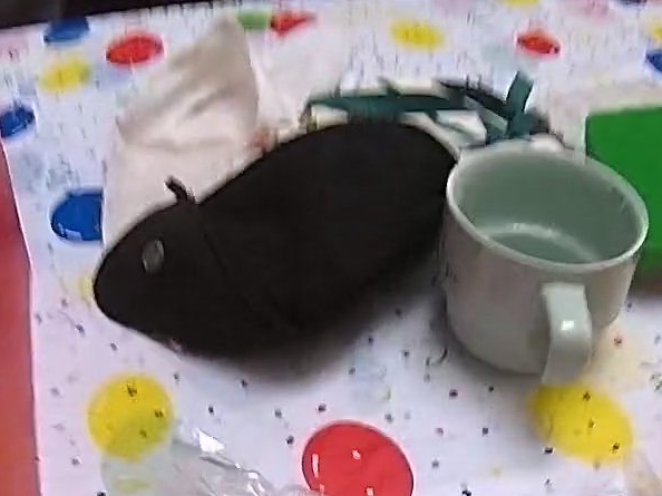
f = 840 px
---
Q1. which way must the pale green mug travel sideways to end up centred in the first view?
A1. left

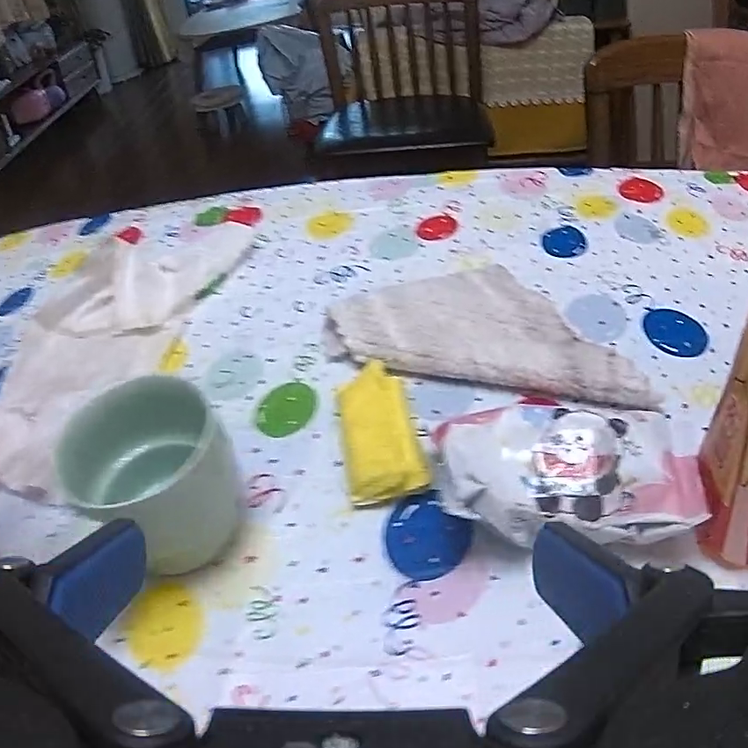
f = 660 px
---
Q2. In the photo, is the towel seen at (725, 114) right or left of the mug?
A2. right

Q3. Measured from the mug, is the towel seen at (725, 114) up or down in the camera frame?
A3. up

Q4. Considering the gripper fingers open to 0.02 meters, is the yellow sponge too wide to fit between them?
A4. yes

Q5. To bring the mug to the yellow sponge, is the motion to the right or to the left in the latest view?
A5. right

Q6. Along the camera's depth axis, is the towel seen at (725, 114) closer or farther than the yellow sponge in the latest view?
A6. farther

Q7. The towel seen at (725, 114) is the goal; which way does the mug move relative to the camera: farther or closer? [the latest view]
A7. farther

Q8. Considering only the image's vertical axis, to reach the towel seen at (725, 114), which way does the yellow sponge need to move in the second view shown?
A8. up

